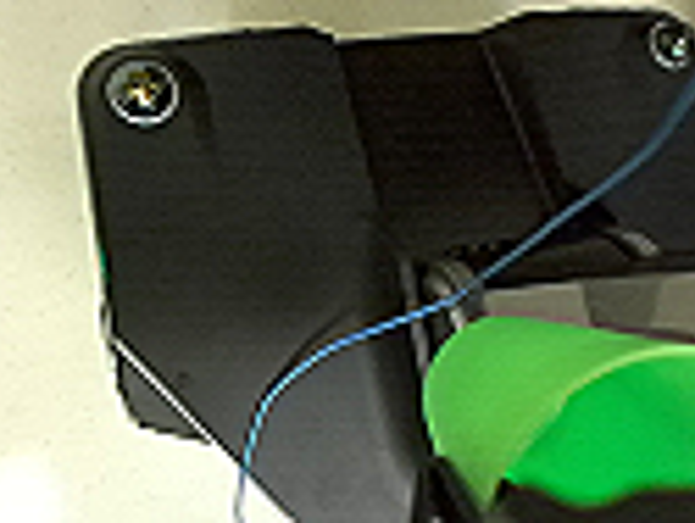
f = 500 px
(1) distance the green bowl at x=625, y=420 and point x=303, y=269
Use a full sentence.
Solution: The straight-line distance between the green bowl at x=625, y=420 and point x=303, y=269 is 0.275 m.
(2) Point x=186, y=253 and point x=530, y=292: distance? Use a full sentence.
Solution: The direct distance between point x=186, y=253 and point x=530, y=292 works out to 0.260 m.
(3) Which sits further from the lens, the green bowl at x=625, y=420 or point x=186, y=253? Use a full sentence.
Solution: Of the pair point x=186, y=253 and the green bowl at x=625, y=420, the one farther out is point x=186, y=253.
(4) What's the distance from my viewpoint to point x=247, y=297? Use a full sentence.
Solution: Looking through the camera, point x=247, y=297 is about 0.400 m away.
